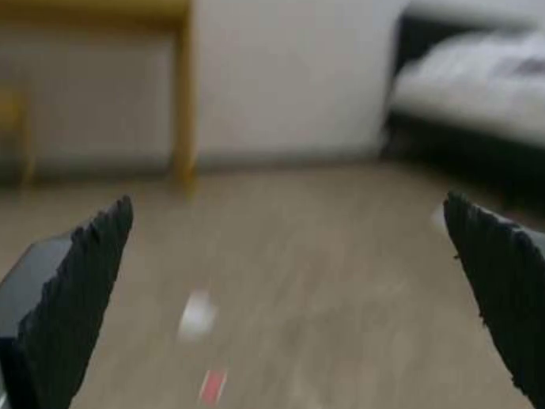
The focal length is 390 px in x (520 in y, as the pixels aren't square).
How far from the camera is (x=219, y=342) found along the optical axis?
3.283 ft

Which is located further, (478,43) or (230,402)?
(478,43)

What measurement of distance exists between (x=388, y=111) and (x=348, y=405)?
7.183 feet

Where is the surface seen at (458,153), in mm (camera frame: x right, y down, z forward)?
(1114, -228, 2336)

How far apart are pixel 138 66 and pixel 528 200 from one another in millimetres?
2208

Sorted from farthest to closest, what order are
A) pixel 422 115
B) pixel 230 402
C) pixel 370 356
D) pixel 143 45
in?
pixel 422 115 > pixel 143 45 > pixel 370 356 > pixel 230 402

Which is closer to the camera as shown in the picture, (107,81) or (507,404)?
(507,404)

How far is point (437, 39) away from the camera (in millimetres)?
2762

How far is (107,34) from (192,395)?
61.98 inches

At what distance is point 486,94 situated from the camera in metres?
2.137

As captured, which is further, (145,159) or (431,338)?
(145,159)

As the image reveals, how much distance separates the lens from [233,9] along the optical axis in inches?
85.83

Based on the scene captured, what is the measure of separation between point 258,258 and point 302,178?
0.969 m

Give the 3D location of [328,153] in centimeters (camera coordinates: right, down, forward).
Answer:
(38.1, -26.3, 263.5)

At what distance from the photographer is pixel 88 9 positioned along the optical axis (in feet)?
5.568

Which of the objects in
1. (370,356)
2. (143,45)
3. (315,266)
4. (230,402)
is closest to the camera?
(230,402)

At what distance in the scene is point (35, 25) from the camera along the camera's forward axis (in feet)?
5.807

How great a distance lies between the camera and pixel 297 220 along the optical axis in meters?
1.758

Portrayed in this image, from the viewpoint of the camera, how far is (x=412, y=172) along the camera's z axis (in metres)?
2.581

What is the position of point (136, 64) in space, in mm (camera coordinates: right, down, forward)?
(-733, -566, 2047)

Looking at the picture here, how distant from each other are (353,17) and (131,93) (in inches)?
57.01

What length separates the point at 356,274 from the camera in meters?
1.379

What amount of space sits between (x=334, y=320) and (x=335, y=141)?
5.388ft
